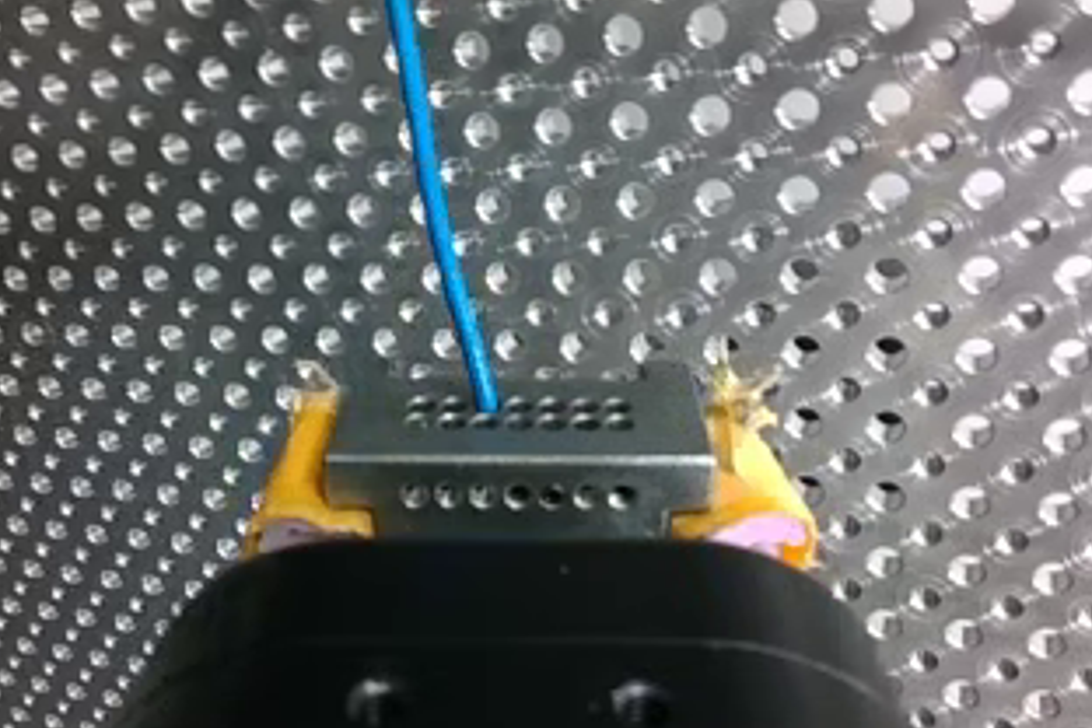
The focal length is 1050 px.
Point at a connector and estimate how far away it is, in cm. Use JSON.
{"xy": [512, 474], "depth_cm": 11.5}
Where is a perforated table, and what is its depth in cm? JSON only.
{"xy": [964, 215], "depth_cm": 24.3}
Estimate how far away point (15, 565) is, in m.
0.426
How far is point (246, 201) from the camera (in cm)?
31.8
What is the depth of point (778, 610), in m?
0.084
